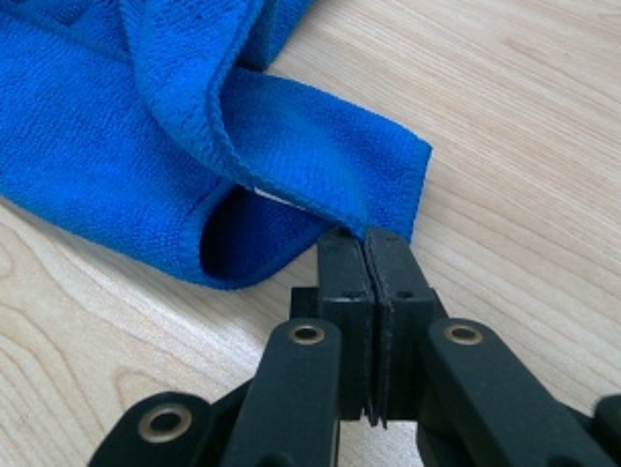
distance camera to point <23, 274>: 146 millimetres.
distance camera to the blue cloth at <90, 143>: 160 millimetres.
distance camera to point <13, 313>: 139 millimetres.
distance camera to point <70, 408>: 124 millimetres.
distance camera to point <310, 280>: 141 millimetres.
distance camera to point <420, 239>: 155 millimetres.
